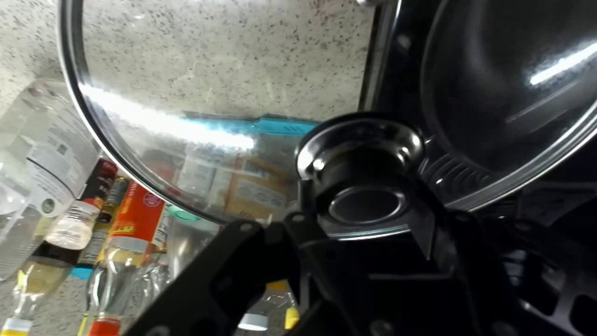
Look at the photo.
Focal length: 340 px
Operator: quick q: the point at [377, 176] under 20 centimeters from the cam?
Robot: yes
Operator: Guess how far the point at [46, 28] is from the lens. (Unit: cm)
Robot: 32.9 centimeters
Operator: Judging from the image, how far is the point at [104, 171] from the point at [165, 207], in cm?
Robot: 11.6 centimeters
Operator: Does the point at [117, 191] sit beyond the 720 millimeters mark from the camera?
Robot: no
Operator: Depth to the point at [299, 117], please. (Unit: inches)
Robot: 15.9 inches
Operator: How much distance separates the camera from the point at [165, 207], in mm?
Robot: 475 millimeters
